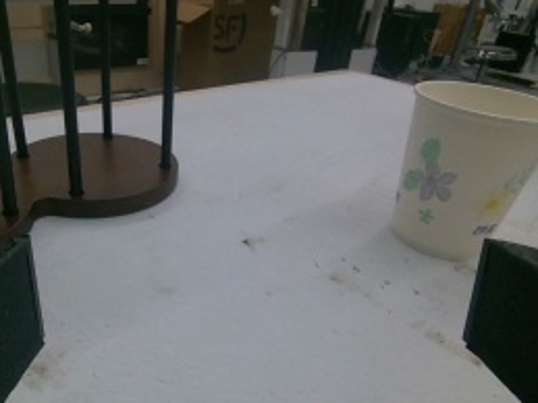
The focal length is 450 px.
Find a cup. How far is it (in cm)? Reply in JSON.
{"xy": [474, 169], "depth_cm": 21.6}
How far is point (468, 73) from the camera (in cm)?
364.1
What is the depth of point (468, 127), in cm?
20.7
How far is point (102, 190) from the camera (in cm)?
25.8
